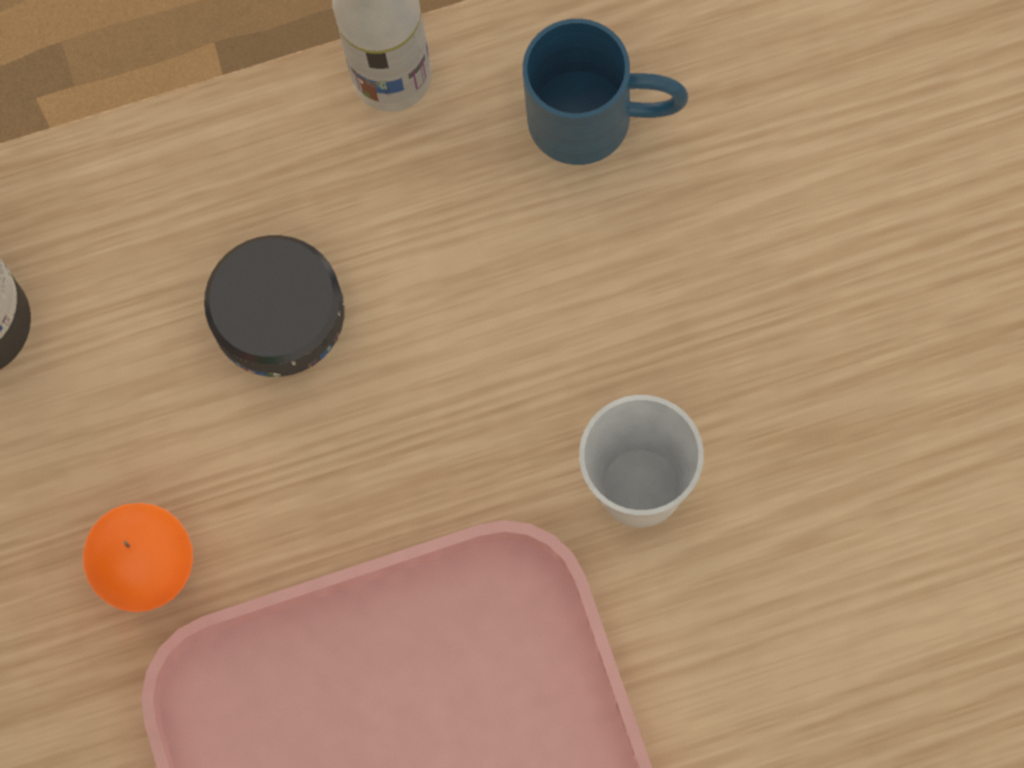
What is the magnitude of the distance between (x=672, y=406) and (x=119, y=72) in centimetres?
109.5

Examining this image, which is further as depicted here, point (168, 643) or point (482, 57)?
point (482, 57)

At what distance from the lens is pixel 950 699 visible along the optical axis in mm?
1510

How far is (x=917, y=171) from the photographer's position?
5.269 feet

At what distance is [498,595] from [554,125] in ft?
0.957

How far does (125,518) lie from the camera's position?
59.31 inches

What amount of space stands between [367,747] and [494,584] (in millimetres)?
125

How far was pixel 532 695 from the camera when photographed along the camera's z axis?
151.9 cm

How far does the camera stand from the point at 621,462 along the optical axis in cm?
155.7

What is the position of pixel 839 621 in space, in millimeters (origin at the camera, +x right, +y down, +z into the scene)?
(198, 144, 1527)

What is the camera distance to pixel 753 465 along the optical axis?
1.556 meters

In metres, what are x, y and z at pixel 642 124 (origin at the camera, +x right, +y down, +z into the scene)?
(0.084, -0.167, 1.623)

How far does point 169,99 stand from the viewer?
164.3cm

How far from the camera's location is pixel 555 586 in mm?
1537

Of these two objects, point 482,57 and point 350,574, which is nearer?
point 350,574

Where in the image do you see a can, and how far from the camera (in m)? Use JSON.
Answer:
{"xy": [274, 305], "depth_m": 1.563}

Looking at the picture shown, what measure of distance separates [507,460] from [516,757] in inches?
7.26
